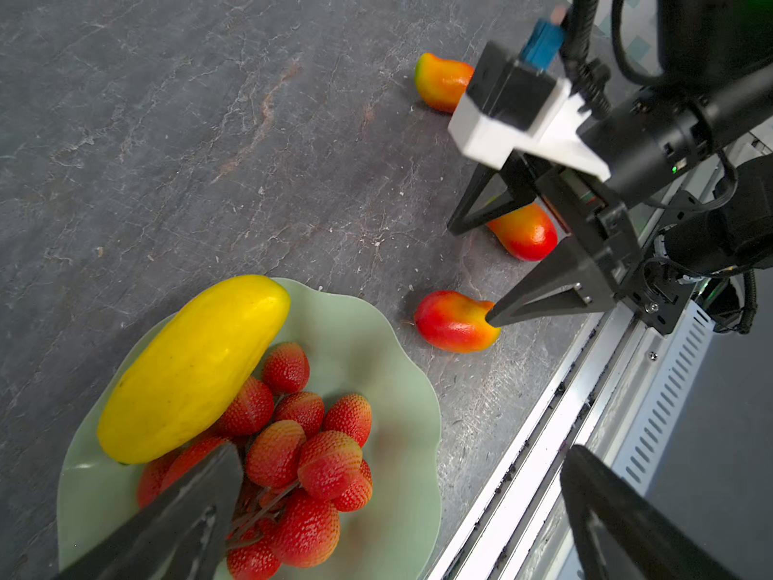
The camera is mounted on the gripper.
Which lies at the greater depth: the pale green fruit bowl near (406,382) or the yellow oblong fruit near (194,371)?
the pale green fruit bowl
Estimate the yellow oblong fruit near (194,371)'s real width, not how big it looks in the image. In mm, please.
53 millimeters
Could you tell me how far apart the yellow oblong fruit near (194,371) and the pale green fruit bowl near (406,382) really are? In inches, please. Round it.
5 inches
